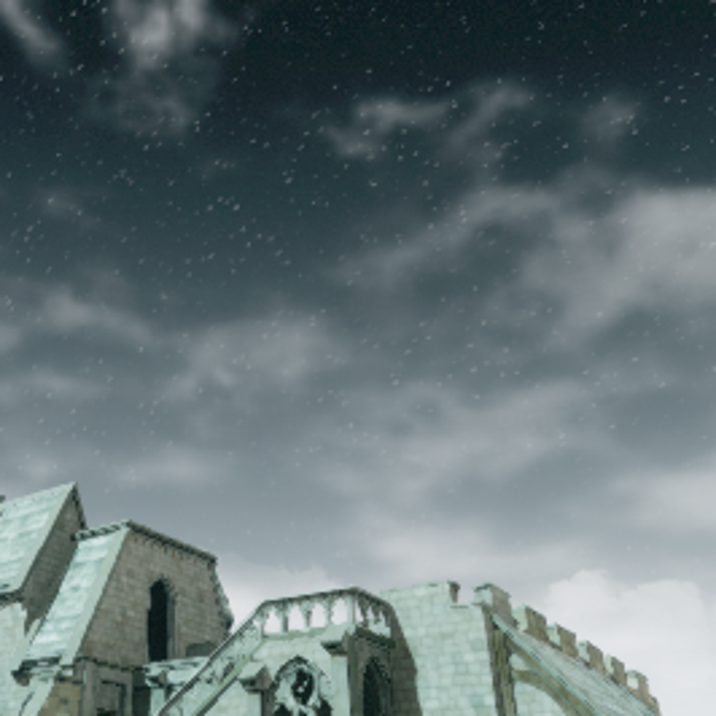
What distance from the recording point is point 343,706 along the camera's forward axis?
1062 inches

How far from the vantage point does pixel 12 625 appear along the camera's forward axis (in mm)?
34562

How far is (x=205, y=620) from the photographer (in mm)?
40018

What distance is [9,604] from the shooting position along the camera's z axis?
35158mm

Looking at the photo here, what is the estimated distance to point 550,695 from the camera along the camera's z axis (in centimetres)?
2800

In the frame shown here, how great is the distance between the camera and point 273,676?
28.6m

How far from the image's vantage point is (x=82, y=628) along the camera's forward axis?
1288 inches

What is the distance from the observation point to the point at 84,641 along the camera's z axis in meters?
32.4

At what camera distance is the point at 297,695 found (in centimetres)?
2824
